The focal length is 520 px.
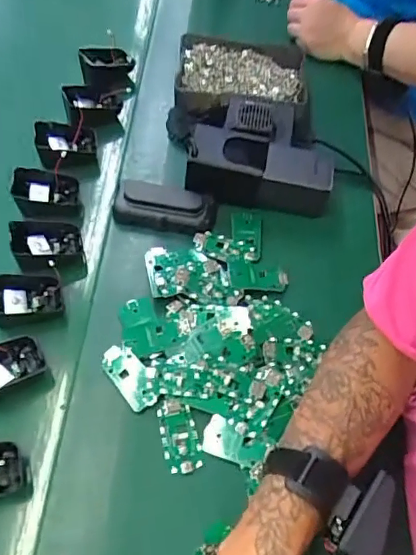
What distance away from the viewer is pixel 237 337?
1.548 feet

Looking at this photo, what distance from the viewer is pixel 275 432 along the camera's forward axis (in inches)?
16.92

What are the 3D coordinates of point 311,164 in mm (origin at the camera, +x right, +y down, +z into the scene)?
(114, -123, 570)

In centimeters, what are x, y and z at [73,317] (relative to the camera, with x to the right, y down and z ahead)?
(-13.4, 4.1, 51.9)

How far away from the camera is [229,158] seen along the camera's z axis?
0.549 m

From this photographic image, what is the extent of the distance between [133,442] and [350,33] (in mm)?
623

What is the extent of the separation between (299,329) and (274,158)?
193 mm

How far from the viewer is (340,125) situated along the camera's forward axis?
66.7 centimetres

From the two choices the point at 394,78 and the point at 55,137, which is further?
the point at 394,78

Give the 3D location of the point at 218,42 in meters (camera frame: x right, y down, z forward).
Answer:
(0.014, -0.301, 0.685)

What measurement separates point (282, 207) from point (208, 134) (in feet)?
0.371

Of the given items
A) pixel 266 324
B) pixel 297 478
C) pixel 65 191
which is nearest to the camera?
pixel 297 478

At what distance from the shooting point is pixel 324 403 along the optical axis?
369mm

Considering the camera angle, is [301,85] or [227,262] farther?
[301,85]

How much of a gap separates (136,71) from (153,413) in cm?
46.9

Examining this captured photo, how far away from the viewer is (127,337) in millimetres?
482

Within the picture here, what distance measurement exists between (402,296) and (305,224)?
240mm

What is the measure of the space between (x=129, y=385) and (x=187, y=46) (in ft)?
1.473

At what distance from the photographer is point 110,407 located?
1.458ft

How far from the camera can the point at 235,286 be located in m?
0.511

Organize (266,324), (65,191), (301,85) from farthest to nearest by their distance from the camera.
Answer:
(301,85)
(65,191)
(266,324)

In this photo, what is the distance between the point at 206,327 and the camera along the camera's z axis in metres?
0.478

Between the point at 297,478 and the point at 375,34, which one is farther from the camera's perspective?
the point at 375,34
